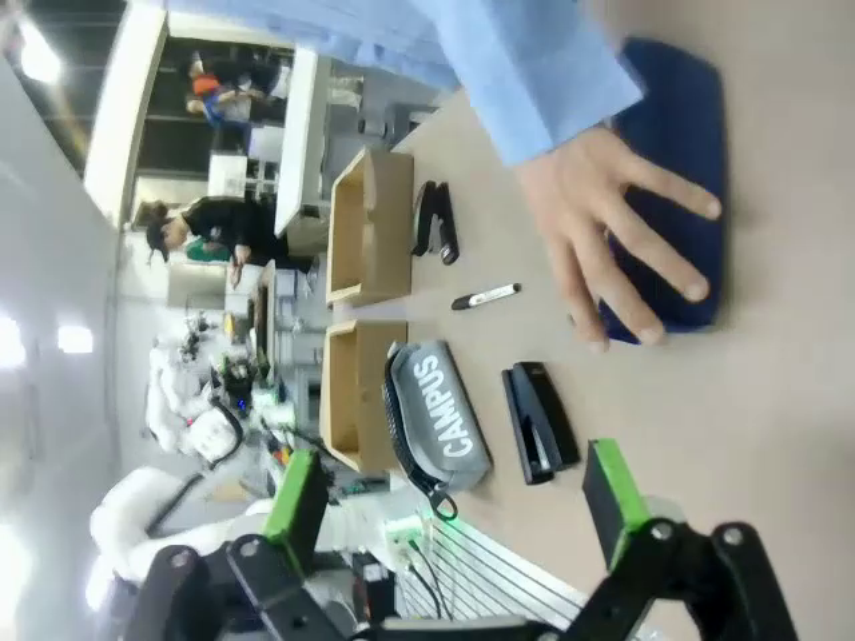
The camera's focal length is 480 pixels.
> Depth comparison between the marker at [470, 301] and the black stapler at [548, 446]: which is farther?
the marker
